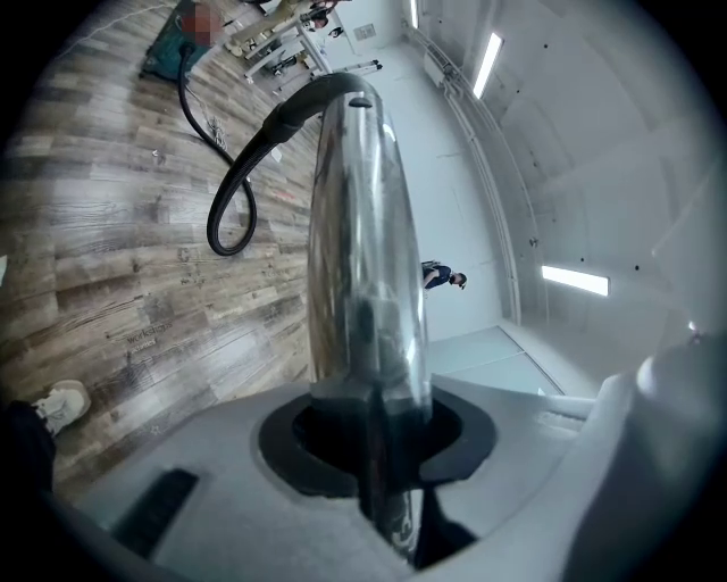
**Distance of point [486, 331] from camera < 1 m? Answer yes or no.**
No.

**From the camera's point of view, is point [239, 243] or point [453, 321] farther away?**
Point [453, 321].

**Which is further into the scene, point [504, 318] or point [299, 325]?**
Point [504, 318].

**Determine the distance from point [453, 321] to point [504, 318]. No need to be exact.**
Around 1.2 m.

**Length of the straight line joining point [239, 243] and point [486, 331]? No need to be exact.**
Around 4.1 m.

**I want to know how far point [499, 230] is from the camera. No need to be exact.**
Around 2.7 m.

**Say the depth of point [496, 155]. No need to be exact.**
Around 2.4 m.

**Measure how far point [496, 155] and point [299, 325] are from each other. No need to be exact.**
Around 4.4 m.

